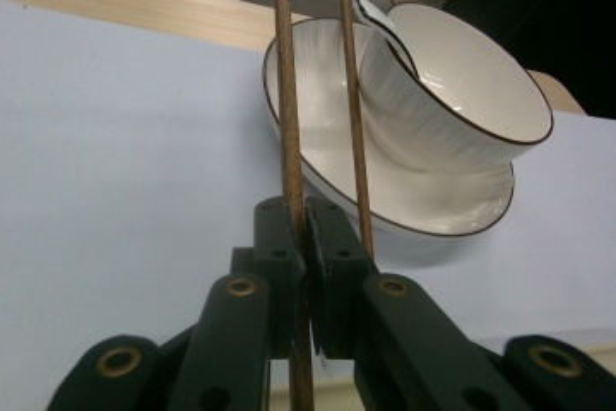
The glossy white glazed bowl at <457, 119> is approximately 3.9 inches in width.
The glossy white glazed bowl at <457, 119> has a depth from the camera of 7.0 inches.
